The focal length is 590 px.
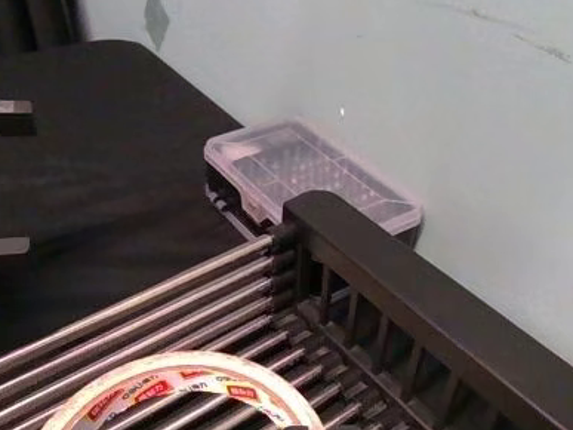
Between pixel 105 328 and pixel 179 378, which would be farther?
pixel 105 328

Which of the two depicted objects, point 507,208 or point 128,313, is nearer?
point 128,313

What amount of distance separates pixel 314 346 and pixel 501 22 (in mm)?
204

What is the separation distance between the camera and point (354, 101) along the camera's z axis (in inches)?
16.82

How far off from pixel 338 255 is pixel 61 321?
19.2 cm

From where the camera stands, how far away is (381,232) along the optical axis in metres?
0.31

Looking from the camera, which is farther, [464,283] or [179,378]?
[464,283]

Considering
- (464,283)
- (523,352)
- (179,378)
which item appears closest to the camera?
(179,378)

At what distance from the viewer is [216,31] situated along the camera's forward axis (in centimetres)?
57.3

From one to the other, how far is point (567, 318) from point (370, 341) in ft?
0.37

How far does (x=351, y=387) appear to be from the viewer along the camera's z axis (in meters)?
0.33

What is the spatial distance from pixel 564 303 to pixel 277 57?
299 millimetres

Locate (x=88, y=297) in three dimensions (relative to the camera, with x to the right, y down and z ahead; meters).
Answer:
(-0.134, 0.056, 0.392)

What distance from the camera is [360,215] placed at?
0.32 meters

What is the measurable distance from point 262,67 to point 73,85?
0.25 meters

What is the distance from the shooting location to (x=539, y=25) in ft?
0.94

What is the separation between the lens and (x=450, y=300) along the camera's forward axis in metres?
0.27

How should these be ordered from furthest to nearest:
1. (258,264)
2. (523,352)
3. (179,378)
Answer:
1. (258,264)
2. (523,352)
3. (179,378)

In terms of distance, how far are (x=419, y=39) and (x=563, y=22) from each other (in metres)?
0.10

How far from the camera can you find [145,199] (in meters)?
0.48

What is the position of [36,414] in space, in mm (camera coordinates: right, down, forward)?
(-120, 96, 275)

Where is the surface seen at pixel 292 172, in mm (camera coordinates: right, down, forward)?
(4, -30, 426)

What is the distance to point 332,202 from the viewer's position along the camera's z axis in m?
0.33
